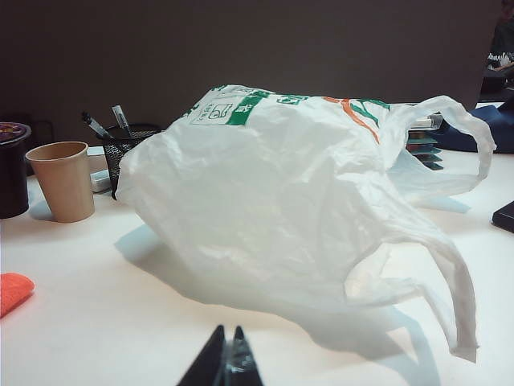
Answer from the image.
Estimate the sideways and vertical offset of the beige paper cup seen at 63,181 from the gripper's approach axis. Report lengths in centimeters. left: 24.9, down: 13.3
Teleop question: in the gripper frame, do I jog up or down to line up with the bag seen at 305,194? down
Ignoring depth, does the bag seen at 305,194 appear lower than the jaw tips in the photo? no
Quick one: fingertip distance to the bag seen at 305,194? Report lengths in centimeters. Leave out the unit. 21.3
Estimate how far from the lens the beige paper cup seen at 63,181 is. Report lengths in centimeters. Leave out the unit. 46.7
